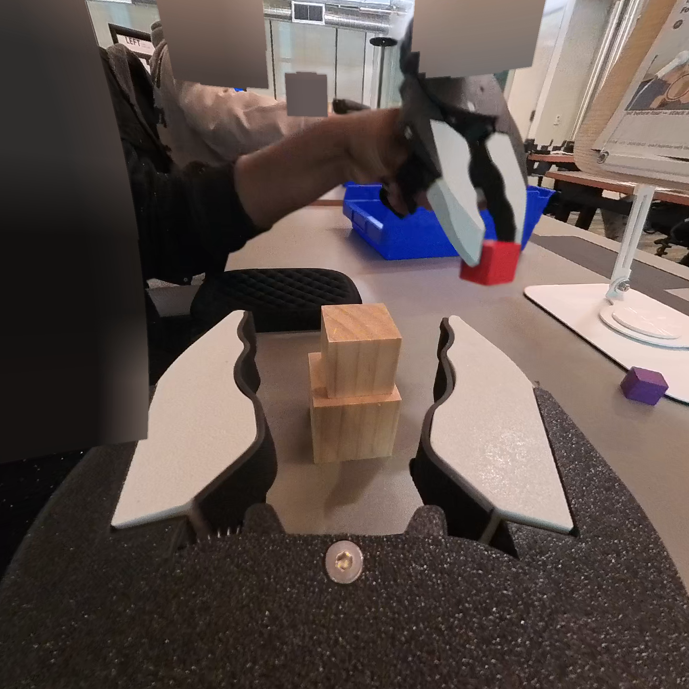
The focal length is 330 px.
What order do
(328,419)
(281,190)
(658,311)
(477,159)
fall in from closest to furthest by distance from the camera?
1. (328,419)
2. (477,159)
3. (281,190)
4. (658,311)

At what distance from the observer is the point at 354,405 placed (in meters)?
0.18

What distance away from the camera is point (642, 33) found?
0.32 meters

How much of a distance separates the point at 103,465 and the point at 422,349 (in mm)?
277

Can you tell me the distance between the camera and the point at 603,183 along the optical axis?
1.70 metres

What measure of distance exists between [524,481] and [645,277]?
624mm

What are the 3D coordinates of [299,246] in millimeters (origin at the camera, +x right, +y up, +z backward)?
(-75, 166, -546)

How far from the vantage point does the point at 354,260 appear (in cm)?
50.8

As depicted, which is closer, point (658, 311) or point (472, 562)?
point (472, 562)

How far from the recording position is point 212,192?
1.030 feet

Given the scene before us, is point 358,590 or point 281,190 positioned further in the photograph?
point 281,190

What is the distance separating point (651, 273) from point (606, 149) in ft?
0.93

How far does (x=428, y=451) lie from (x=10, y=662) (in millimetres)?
70

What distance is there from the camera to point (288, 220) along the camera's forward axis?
689 millimetres

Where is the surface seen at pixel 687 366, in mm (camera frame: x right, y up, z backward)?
(322, -20, -302)

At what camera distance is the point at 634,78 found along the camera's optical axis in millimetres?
328

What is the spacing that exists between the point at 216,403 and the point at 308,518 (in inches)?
4.93

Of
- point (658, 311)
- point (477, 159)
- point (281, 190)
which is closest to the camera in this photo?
point (477, 159)

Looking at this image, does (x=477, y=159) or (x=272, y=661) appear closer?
(x=272, y=661)

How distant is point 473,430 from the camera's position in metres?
0.08

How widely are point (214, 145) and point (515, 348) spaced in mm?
941

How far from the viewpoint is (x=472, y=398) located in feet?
0.28

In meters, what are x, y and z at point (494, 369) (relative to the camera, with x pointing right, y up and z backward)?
(0.044, -0.007, -0.094)
